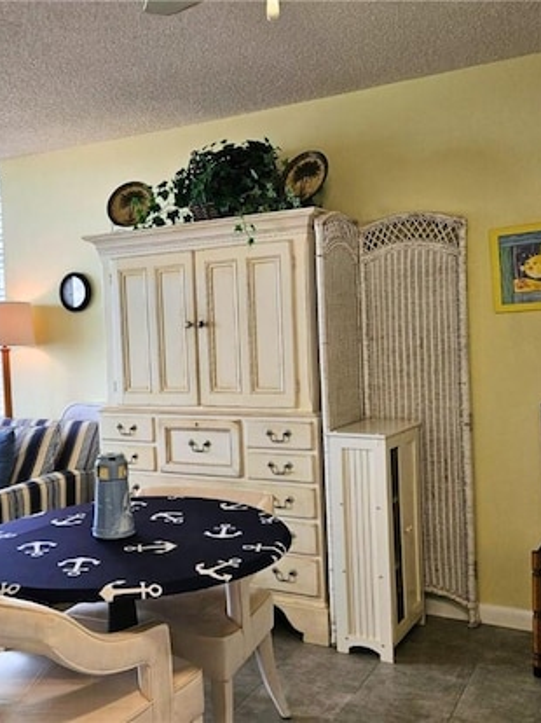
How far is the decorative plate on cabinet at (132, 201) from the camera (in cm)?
397.9
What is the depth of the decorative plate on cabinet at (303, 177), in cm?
343.2
